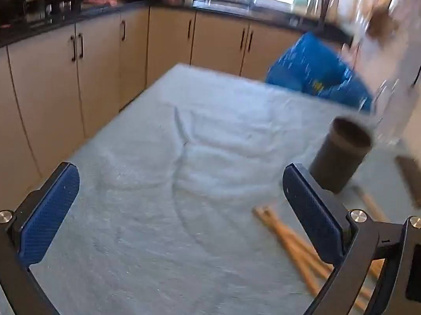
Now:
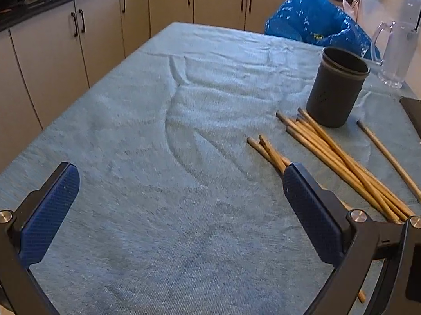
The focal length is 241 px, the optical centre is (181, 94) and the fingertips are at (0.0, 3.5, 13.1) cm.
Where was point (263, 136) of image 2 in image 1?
[268, 206]
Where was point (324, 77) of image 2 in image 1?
[330, 150]
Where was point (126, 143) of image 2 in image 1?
[134, 208]
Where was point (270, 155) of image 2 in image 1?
[274, 226]
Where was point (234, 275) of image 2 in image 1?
out of view
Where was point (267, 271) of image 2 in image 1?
out of view
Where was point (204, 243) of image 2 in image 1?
[213, 311]
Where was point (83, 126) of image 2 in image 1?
[89, 185]
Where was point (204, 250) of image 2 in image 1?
out of view
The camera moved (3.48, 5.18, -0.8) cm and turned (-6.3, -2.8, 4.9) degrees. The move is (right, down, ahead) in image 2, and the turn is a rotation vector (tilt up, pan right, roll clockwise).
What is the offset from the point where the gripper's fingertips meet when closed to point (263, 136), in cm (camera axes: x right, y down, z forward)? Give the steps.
In image 1: (268, 206)
Lens distortion: too large to triangulate
Depth by eye ≈ 28.7 cm
Right of the camera ≈ 10.2 cm
Down from the camera ≈ 5.4 cm
From the fingertips = (right, down, depth) − fingertips = (10.2, 5.4, 28.7) − (0.0, 3.5, 13.1) = (10.2, 1.9, 15.6) cm
Between the fingers? no
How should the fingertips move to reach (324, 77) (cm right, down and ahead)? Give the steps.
In image 1: (330, 150)
Lens distortion: too large to triangulate
Depth by eye ≈ 29.6 cm
Right of the camera ≈ 20.1 cm
Down from the camera ≈ -2.3 cm
From the fingertips = (right, down, depth) − fingertips = (20.1, -2.3, 29.6) − (0.0, 3.5, 13.1) = (20.1, -5.8, 16.5) cm
Between the fingers? no
